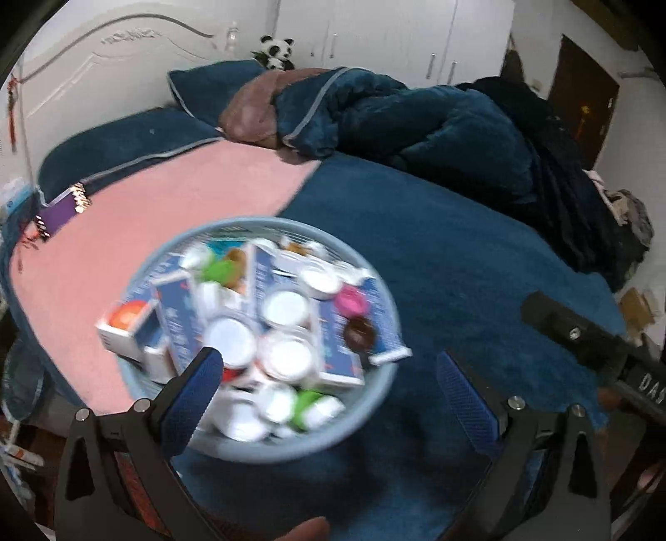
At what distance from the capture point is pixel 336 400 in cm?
16.4

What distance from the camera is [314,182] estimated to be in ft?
1.882

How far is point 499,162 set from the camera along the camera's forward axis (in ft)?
1.808

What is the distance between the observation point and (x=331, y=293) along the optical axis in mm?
215

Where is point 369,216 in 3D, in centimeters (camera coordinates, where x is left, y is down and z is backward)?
(-7.3, -12.1, -49.3)

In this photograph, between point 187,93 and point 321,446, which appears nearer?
point 321,446

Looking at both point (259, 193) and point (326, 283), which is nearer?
point (326, 283)

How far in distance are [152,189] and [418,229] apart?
23.14 inches

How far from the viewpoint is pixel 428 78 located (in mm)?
1216

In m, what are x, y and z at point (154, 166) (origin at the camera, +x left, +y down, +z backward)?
(0.487, -0.304, -0.531)

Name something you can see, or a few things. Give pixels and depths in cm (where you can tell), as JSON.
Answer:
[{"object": "blue blanket", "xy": [457, 258], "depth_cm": 43.6}, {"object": "pink sheet", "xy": [166, 208], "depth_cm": 41.1}, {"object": "light blue round basket", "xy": [271, 455], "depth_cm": 12.9}, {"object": "panda toy", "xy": [276, 50]}, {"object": "brown jar", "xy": [359, 334], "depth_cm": 19.7}, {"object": "pink lid", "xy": [351, 301], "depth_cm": 21.6}]

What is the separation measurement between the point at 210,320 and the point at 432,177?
0.729 m

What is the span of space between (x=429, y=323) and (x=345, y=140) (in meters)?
0.633

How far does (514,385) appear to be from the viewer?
250mm

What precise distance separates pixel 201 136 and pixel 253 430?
2.820ft

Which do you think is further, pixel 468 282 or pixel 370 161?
pixel 370 161

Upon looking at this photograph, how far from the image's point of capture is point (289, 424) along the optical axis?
0.158 metres

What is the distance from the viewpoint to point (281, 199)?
0.493 m
